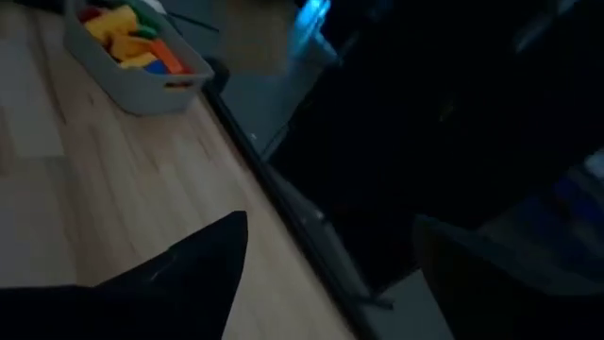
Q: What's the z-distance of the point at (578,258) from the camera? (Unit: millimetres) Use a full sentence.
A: The point at (578,258) appears at a camera distance of 2978 millimetres.
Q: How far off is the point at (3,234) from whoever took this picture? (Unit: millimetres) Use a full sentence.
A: The distance between the lens and the point at (3,234) is 264 millimetres.
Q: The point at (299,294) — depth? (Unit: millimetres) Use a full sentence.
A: From where the picture was taken, the point at (299,294) is about 416 millimetres away.
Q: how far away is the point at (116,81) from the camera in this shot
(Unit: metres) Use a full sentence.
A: The point at (116,81) sits 0.425 metres from the camera.
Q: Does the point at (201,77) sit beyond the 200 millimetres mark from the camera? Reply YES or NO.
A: YES
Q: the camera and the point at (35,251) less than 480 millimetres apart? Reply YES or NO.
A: YES
